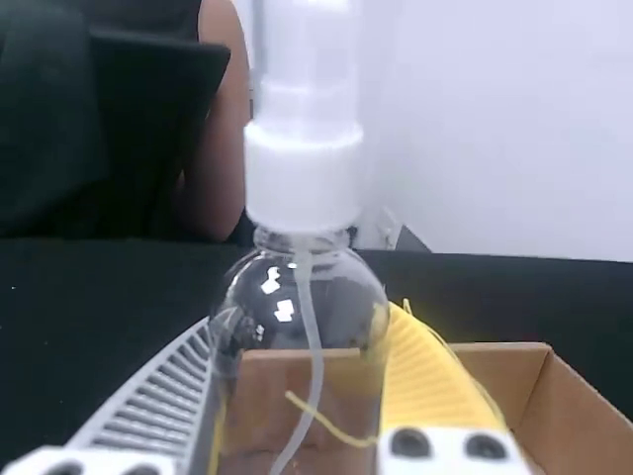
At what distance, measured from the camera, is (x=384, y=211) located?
1.495 meters

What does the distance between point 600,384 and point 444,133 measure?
37.65 inches

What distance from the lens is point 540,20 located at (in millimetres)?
878

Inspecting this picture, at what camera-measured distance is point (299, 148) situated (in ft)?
0.272

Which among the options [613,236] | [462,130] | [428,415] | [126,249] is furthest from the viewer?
[462,130]

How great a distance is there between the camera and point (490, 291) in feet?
1.296

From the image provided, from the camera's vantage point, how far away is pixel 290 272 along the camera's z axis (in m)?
0.095

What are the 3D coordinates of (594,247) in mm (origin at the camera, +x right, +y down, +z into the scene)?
(512, 29, 798)

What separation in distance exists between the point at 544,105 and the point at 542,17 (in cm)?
16.9

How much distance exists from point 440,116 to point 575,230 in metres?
0.481

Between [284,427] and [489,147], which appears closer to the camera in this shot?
[284,427]

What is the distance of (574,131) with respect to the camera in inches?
32.57

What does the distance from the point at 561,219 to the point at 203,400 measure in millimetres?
925

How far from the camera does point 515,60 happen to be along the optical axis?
0.942 meters

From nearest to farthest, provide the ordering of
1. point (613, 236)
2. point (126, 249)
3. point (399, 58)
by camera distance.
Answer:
point (126, 249)
point (613, 236)
point (399, 58)

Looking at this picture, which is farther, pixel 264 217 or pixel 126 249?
pixel 126 249

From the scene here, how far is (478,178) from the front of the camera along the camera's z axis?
107.0 cm

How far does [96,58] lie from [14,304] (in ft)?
0.814

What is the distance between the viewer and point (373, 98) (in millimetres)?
1502

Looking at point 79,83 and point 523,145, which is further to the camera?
point 523,145

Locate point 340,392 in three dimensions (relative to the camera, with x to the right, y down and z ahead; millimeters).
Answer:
(7, 34, 95)

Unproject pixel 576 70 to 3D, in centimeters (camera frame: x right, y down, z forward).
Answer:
(49.0, -29.1, 81.6)

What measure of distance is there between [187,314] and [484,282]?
265 mm
